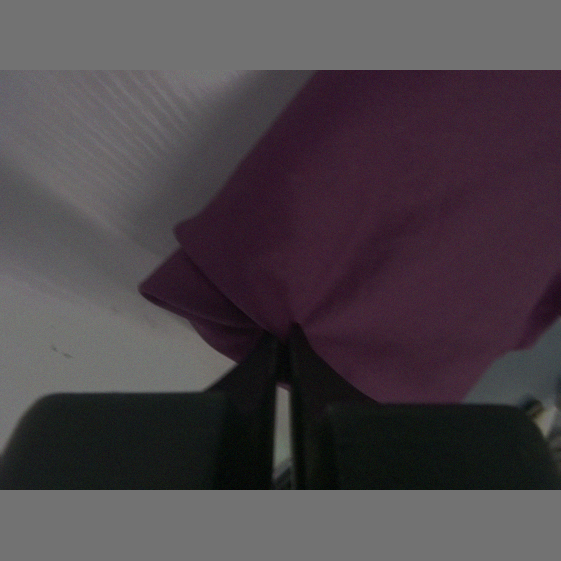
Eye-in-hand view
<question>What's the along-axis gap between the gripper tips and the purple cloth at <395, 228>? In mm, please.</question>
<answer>51 mm</answer>
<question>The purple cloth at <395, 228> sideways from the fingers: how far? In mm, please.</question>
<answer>Right: 56 mm</answer>
